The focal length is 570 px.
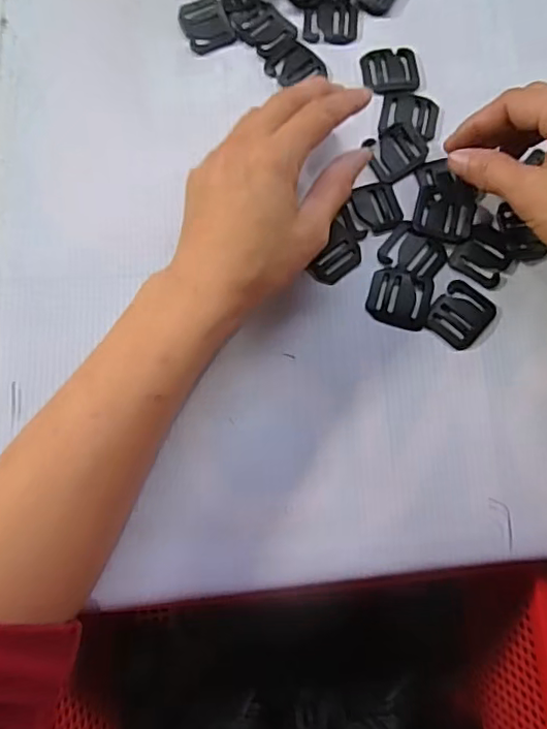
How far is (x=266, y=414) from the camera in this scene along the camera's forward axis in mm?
317

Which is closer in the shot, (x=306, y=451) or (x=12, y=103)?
(x=306, y=451)

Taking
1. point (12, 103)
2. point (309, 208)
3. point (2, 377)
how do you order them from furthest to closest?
point (12, 103)
point (2, 377)
point (309, 208)

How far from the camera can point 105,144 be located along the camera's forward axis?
0.361 metres

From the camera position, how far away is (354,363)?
323 millimetres

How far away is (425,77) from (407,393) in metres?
0.204

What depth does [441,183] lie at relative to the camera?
0.343m

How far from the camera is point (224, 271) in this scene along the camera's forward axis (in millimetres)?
273

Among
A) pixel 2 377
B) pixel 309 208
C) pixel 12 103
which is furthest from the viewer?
pixel 12 103

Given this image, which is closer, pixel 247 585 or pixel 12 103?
pixel 247 585

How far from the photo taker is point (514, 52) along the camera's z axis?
37.1 cm

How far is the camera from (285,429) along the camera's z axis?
31.5 centimetres

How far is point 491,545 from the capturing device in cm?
30.0

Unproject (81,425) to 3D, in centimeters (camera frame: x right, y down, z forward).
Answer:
(-8.5, 2.7, 25.3)

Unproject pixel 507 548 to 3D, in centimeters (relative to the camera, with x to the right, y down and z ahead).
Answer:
(12.2, 9.6, 30.0)

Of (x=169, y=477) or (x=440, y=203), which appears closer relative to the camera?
(x=169, y=477)

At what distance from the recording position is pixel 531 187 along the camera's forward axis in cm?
27.8

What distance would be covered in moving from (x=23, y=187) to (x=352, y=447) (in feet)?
0.830

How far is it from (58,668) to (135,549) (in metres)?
0.063

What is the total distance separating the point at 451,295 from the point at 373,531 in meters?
0.139

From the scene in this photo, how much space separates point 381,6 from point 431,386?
0.249 m

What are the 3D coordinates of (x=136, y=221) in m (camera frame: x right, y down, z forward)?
(-0.084, -0.088, 0.352)
